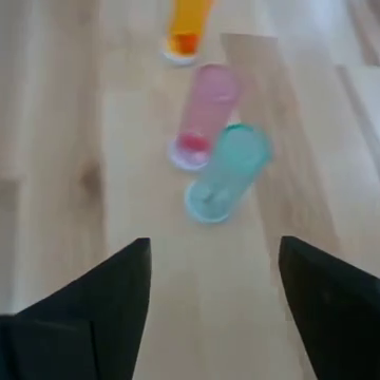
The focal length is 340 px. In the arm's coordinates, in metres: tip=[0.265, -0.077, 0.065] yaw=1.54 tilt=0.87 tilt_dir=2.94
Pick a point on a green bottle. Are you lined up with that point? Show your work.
Green bottle: pixel (227, 174)
Where the gripper would land if lowered straight down: (181, 298)
Gap right in the image: about 0.011 m
Gap up in the image: about 0.041 m
Image right, in the arm's axes = (cos(yaw), sin(yaw)) = (cos(1.54), sin(1.54)) = (0.031, 1.000)
Image up, in the arm's axes = (-sin(yaw), cos(yaw)) = (-1.000, 0.031)
Move = gap right * image right + gap up * image up = 0.011 * (0.031, 1.000) + 0.041 * (-1.000, 0.031) = (-0.041, 0.012) m
New position = tip + move = (0.265, -0.077) + (-0.041, 0.012) = (0.224, -0.065) m
Distance to move = sqrt((-0.041)^2 + 0.012^2) = 0.043 m
Lined up (within 0.02 m)? 0.043 >= 0.02, so no
